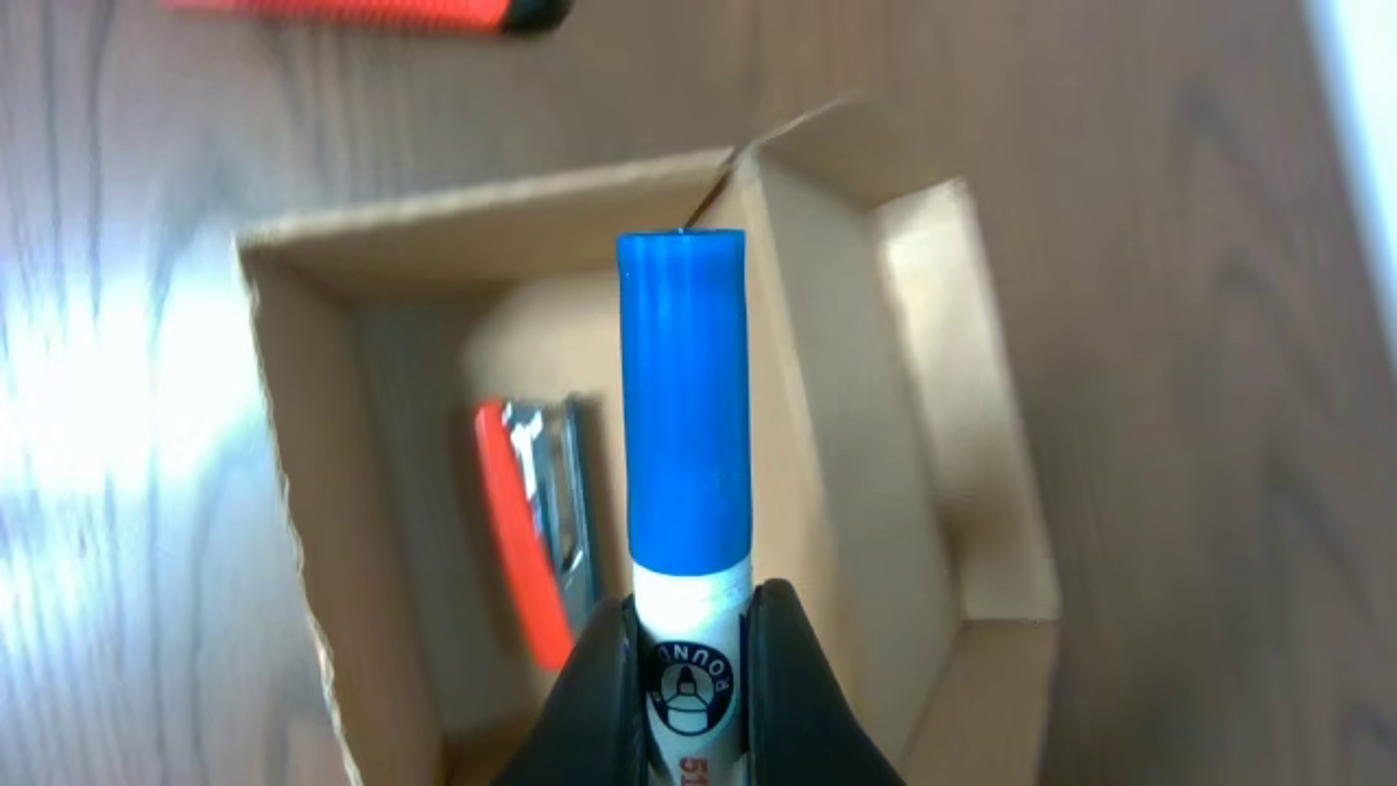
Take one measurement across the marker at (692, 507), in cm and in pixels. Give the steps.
Real size ≈ 1.4 cm
Endpoints: (629, 510), (749, 505)
Apparent size = √((749 - 629)² + (510 - 505)²) = 120 px
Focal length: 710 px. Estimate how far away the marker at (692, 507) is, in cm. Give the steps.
Depth = focal length × real size / apparent size = 710 × 1.4 / 120 = 8.3 cm
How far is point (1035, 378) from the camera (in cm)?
34.7
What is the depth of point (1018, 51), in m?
0.358
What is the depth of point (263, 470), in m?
0.266
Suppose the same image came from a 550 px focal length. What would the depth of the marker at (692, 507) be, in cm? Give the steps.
Depth = focal length × real size / apparent size = 550 × 1.4 / 120 = 6.4 cm
